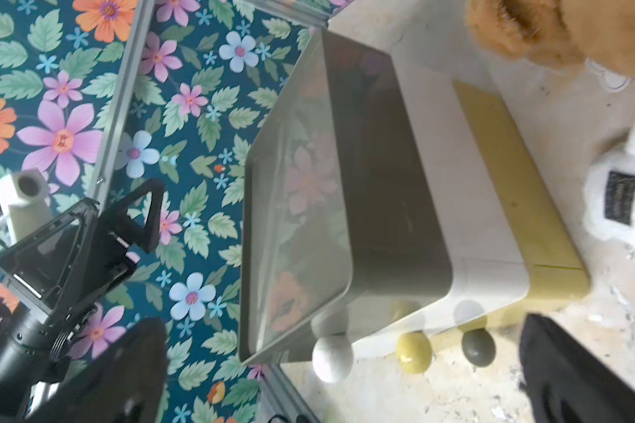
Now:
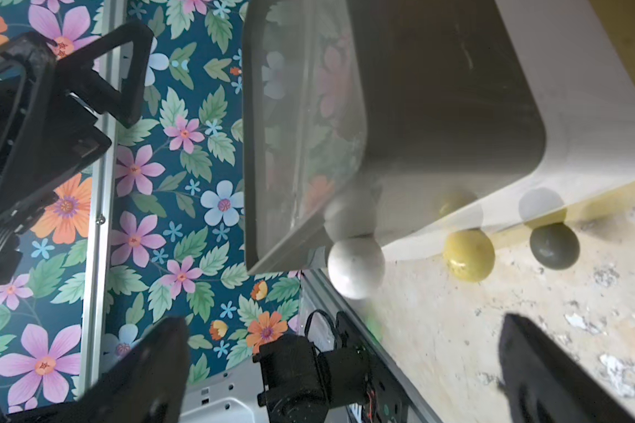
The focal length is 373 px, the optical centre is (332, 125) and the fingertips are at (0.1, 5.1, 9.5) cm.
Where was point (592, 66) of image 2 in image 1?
[485, 223]
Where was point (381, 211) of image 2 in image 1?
[352, 314]
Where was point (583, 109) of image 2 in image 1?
[478, 254]
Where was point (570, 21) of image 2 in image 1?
[474, 192]
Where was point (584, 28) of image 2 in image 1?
[483, 196]
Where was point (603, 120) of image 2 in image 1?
[490, 261]
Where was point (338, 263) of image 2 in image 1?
[321, 354]
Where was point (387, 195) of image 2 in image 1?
[356, 302]
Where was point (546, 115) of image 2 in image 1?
[453, 259]
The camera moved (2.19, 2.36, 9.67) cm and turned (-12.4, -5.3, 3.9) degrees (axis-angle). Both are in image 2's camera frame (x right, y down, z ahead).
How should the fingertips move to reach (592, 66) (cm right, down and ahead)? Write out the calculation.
Same point in image 1: (485, 223)
Lens distortion: small
With the camera's turn undone = (485, 223) rotated by (12.4, 5.3, -3.9) degrees = (525, 131)
Disparity in x = 525 − 592 = -67 px
Pixels from centre = 525 − 332 = 193 px
Depth = (focal length × move right − pixels from centre × move ahead) ÷ disparity = (373 × 2.19 − 193 × 9.67) ÷ (-67) = (816.87 − 1866.31) ÷ (-67) = -1049.44 ÷ (-67) = 15.7 cm
Right of the camera ≈ 10.9 cm
Down from the camera ≈ -2.3 cm
From the fingertips = (right, down, depth) − fingertips = (10.9, -2.3, 15.7) − (0.1, 5.1, 9.5) = (10.8, -7.4, 6.2) cm
Between the fingers? no
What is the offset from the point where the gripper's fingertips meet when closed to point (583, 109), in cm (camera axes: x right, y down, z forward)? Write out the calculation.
Same point in image 1: (478, 254)
Lens distortion: small
With the camera's turn undone = (478, 254) rotated by (12.4, 5.3, -3.9) degrees = (517, 161)
Disparity in x = 517 − 583 = -66 px
Pixels from centre = 517 − 332 = 185 px
Depth = (focal length × move right − pixels from centre × move ahead) ÷ disparity = (373 × 2.19 − 185 × 9.67) ÷ (-66) = (816.87 − 1788.95) ÷ (-66) = -972.08 ÷ (-66) = 14.7 cm
Right of the camera = (x − centre x) × depth ÷ focal length = (583 − 332) × 14.7 ÷ 373 = 9.9 cm
Down from the camera = (y − centre y) × depth ÷ focal length = (109 − 125) × 14.7 ÷ 373 = -0.6 cm
From the fingertips = (right, down, depth) − fingertips = (9.9, -0.6, 14.7) − (0.1, 5.1, 9.5) = (9.8, -5.7, 5.2) cm
Between the fingers? no
